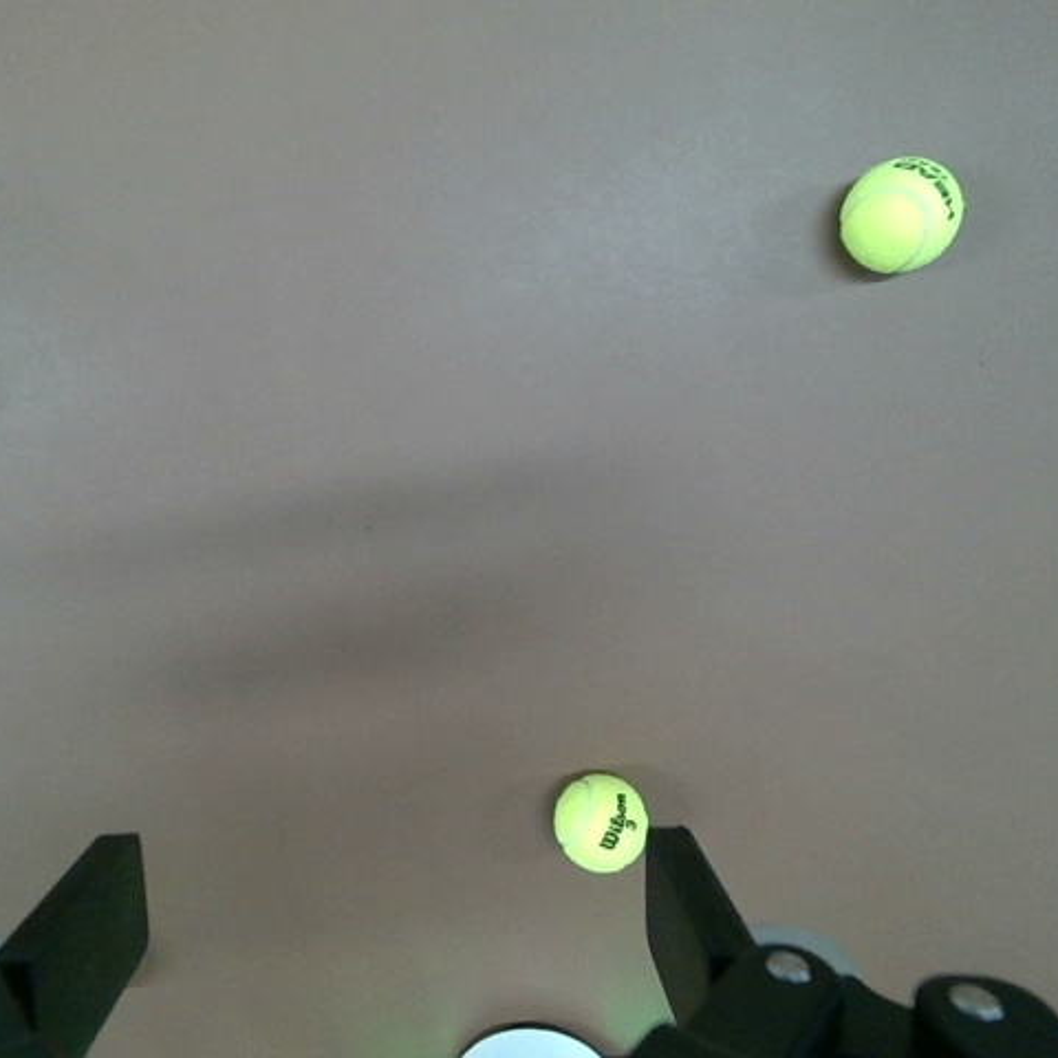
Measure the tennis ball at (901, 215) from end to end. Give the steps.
Physical size ~ 6.5 cm
Endpoints: (863, 176), (939, 253)
Apparent size = sqrt((939 - 863)**2 + (253 - 176)**2) = 108 px
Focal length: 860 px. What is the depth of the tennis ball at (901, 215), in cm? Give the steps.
Distance from the camera = focal length * physical size / apparent size = 860 * 6.5 / 108 = 51.8 cm
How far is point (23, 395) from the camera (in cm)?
63.7
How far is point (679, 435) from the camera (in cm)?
59.6
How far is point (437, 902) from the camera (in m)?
0.699
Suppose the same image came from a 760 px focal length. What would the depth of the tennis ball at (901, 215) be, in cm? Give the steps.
Distance from the camera = focal length * physical size / apparent size = 760 * 6.5 / 108 = 45.7 cm
